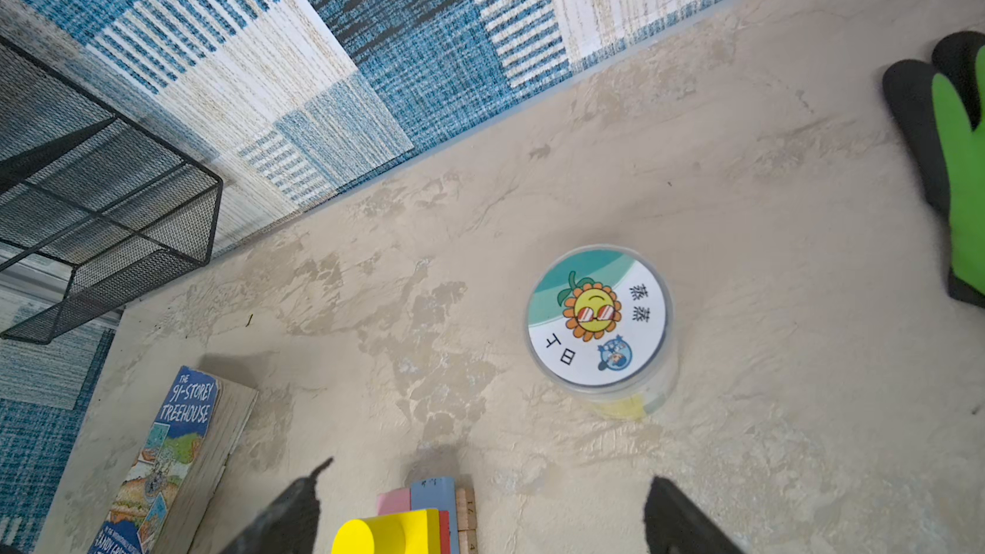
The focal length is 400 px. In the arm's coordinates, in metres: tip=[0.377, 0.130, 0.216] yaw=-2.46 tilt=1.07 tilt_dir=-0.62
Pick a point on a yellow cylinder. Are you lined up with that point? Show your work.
Yellow cylinder: at (360, 549)
Going straight down, the gripper lands at: (619, 524)
Error right in the picture: about -0.127 m
Error up in the picture: about -0.010 m
Picture right, in the arm's axes = (cos(yaw), sin(yaw)) = (cos(-2.46), sin(-2.46)) = (-0.777, -0.630)
Picture up, in the arm's axes = (-sin(yaw), cos(yaw)) = (0.630, -0.777)
Move = error right * picture right + error up * picture up = -0.127 * (-0.777, -0.630) + (-0.010) * (0.630, -0.777) = (0.092, 0.088) m
New position = tip + move = (0.377, 0.130) + (0.092, 0.088) = (0.469, 0.218) m
Distance to move = sqrt(0.092^2 + 0.088^2) = 0.127 m
Lined up (within 0.02 m)? 0.127 >= 0.02, so no
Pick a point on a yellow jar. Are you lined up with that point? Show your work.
Yellow jar: at (598, 324)
Going straight down, the gripper lands at: (619, 524)
Error right in the picture: about 0.019 m (measured parallel to the ground, though from here the point appears left of the landing spot)
Error up in the picture: about 0.087 m
Picture right, in the arm's axes = (cos(yaw), sin(yaw)) = (cos(-2.46), sin(-2.46)) = (-0.777, -0.630)
Picture up, in the arm's axes = (-sin(yaw), cos(yaw)) = (0.630, -0.777)
Move = error right * picture right + error up * picture up = 0.019 * (-0.777, -0.630) + 0.087 * (0.630, -0.777) = (0.040, -0.080) m
New position = tip + move = (0.377, 0.130) + (0.040, -0.080) = (0.417, 0.050) m
Distance to move = sqrt(0.040^2 + (-0.080)^2) = 0.089 m
Lined up (within 0.02 m)? 0.089 >= 0.02, so no
